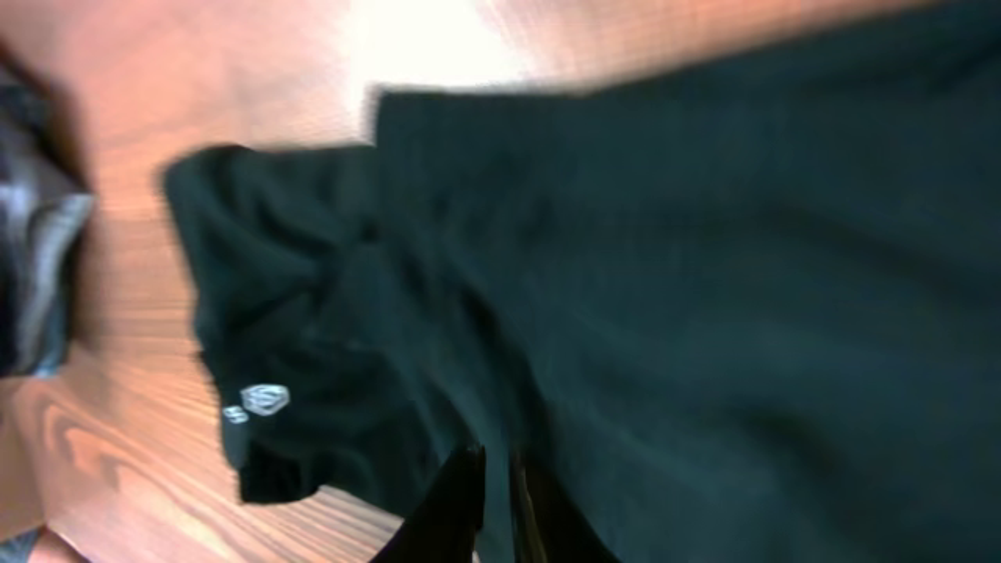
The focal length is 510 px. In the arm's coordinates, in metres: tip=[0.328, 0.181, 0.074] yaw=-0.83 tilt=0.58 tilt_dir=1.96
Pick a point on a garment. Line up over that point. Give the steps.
Garment: at (648, 280)
Going straight down, the gripper lands at: (632, 337)
Offset right in the image ≈ 0.003 m
Offset up in the image ≈ 0.020 m
Image right, in the arm's axes = (cos(yaw), sin(yaw)) = (cos(-0.83), sin(-0.83)) = (0.675, -0.738)
Image up, in the arm's axes = (-sin(yaw), cos(yaw)) = (0.738, 0.675)
Move = offset right × image right + offset up × image up = 0.003 × (0.675, -0.738) + 0.020 × (0.738, 0.675) = (0.017, 0.011) m
Goal = tip + move = (0.328, 0.181) + (0.017, 0.011) = (0.345, 0.192) m
Distance to move = √(0.017² + 0.011²) = 0.02025 m
Already lined up (within 0.02 m)? 0.02025 ≥ 0.02, so no
